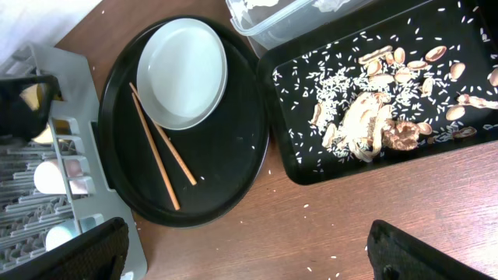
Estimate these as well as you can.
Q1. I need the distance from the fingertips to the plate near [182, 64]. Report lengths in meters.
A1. 0.405 metres

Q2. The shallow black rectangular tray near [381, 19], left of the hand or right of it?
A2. right

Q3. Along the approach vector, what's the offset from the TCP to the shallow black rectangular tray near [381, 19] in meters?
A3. 0.285 metres

